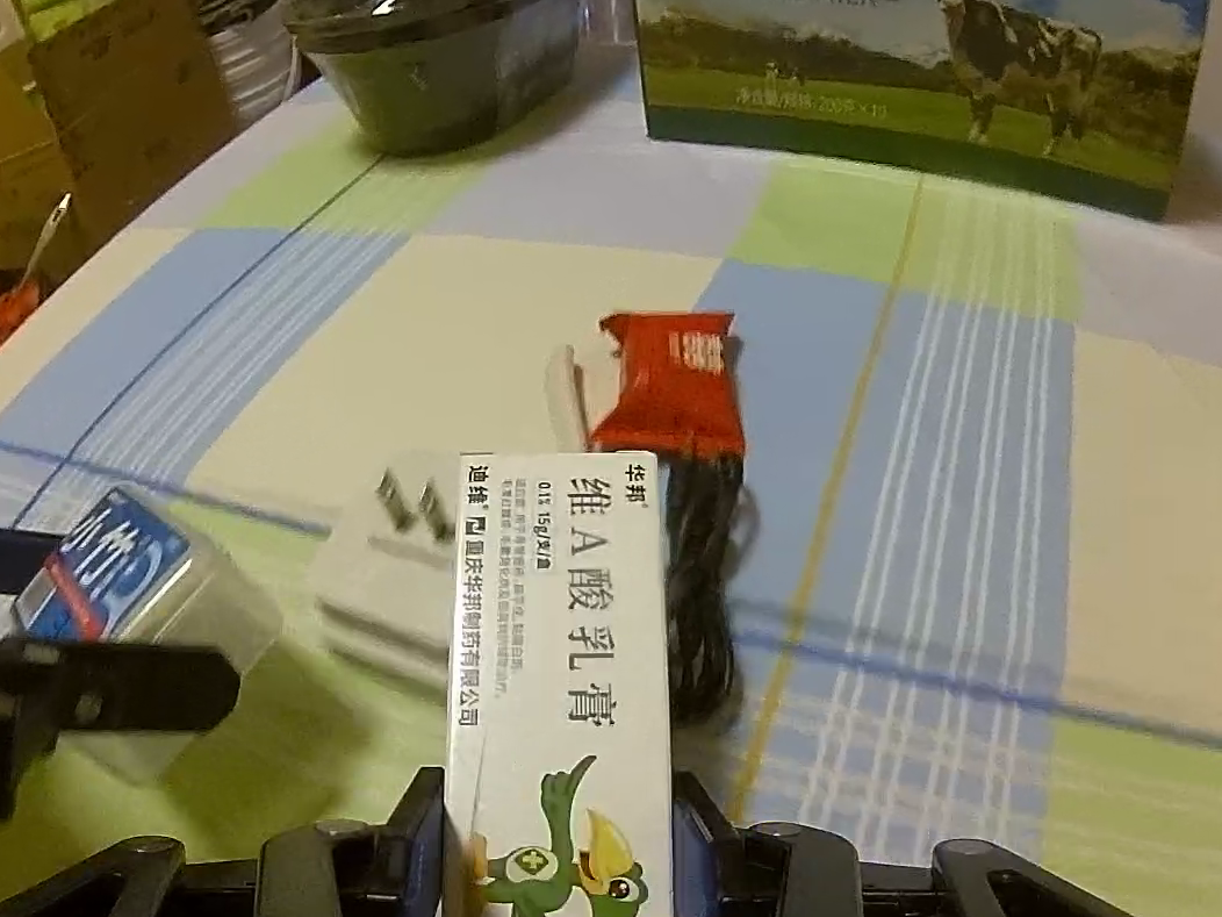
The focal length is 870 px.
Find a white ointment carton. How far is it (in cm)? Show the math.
Pixel: (559, 710)
Edge pixels: (448, 742), (669, 742)
Size in the image = 669 - 448 = 221 px
Physical size ≈ 3.4 cm
Distance from the camera = focal length · physical size / size in the image = 870 · 3.4 / 221 = 13.4 cm
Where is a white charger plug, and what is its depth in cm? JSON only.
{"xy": [396, 571], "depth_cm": 21.8}
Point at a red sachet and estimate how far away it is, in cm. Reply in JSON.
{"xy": [675, 373], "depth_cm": 26.2}
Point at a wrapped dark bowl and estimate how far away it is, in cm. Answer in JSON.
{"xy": [443, 36], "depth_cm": 36.1}
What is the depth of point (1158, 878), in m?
0.162
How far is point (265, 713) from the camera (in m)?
0.229
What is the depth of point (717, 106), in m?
0.379
